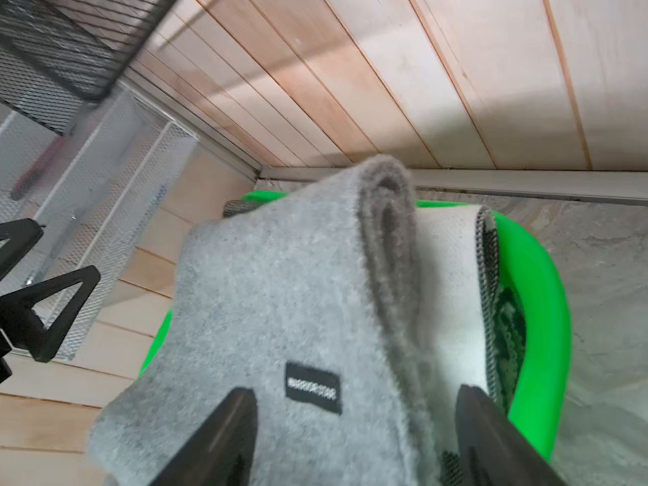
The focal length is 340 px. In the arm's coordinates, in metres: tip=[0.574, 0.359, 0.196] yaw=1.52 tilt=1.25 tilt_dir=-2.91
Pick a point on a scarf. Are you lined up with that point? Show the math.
Scarf: at (271, 290)
Spot straight below the gripper: (547, 462)
Gap right in the image ≈ -0.104 m
Gap up in the image ≈ 0.080 m
Image right, in the arm's axes = (cos(yaw), sin(yaw)) = (cos(1.52), sin(1.52)) = (0.051, 0.999)
Image up, in the arm's axes = (-sin(yaw), cos(yaw)) = (-0.999, 0.051)
Move = gap right × image right + gap up × image up = -0.104 × (0.051, 0.999) + 0.080 × (-0.999, 0.051) = (-0.085, -0.100) m
Goal = tip + move = (0.574, 0.359) + (-0.085, -0.100) = (0.489, 0.259) m
Distance to move = √((-0.085)² + (-0.100)²) = 0.131 m
Lined up (within 0.02 m)? 0.131 ≥ 0.02, so no
